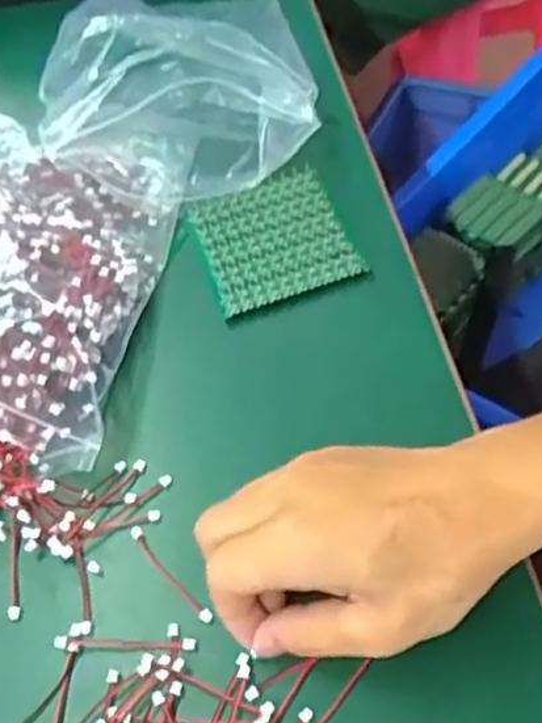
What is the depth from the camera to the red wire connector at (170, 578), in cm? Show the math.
Edges: (131, 529), (210, 622)
Actual size across the line of sight ≈ 5.3 cm
Size in pixels = sqrt((210 - 131)^2 + (622 - 529)^2) = 122 px
Focal length ≈ 780 px
Depth = focal length * actual size / size in pixels = 780 * 5.3 / 122 = 33.9 cm
